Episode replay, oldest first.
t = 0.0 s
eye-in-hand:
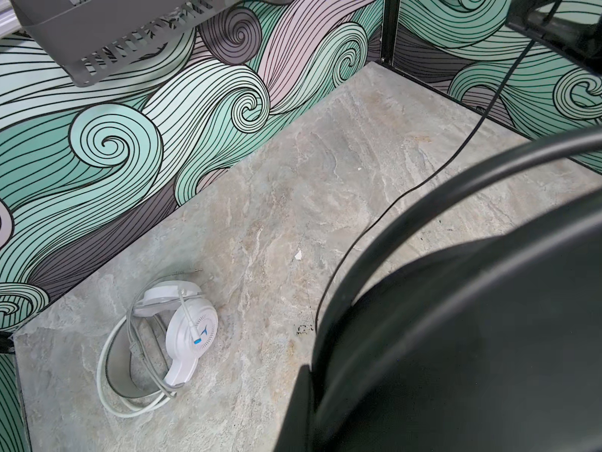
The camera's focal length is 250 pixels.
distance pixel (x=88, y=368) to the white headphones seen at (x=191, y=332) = 27.0cm
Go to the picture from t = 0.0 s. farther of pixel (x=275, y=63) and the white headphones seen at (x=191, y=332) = pixel (x=275, y=63)
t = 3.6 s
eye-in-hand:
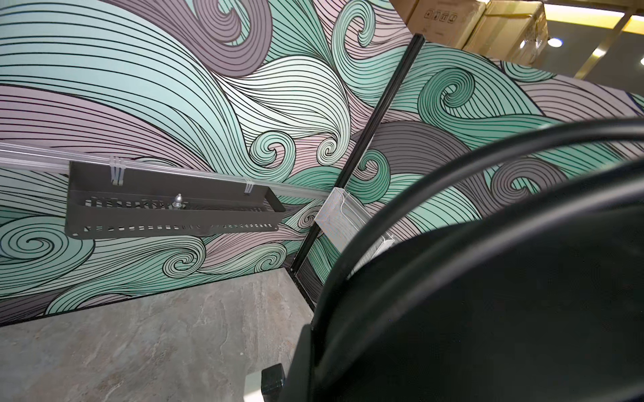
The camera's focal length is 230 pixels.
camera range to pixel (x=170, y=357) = 56.7cm
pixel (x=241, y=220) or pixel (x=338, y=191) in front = pixel (x=241, y=220)
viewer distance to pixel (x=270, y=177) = 70.6cm
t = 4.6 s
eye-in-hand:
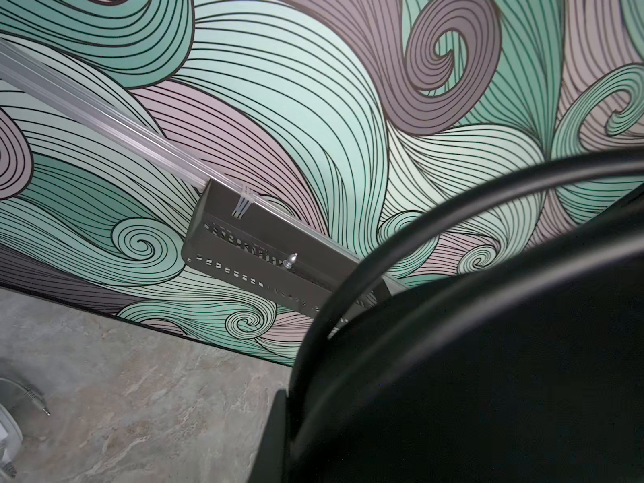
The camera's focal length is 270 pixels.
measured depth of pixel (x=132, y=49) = 32.2cm
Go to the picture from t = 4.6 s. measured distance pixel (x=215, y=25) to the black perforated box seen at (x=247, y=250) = 26.5cm
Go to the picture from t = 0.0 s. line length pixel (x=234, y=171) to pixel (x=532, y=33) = 60.7cm
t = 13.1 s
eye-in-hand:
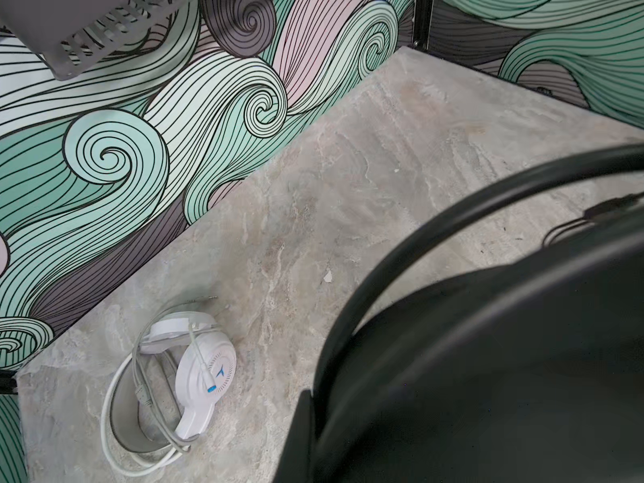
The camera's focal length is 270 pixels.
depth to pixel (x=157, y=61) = 43.1cm
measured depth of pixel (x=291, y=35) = 54.7cm
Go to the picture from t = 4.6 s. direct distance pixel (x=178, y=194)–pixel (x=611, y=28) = 68.6cm
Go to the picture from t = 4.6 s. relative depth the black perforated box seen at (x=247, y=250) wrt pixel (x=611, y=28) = -9.6cm
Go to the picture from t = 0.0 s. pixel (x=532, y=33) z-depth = 18.3cm
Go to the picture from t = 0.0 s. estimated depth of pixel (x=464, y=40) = 61.5cm
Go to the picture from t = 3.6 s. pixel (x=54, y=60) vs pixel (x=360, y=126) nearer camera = pixel (x=54, y=60)
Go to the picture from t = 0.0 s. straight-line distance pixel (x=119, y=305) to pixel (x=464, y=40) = 99.2cm
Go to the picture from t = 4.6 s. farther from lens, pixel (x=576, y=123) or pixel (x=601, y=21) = pixel (x=576, y=123)
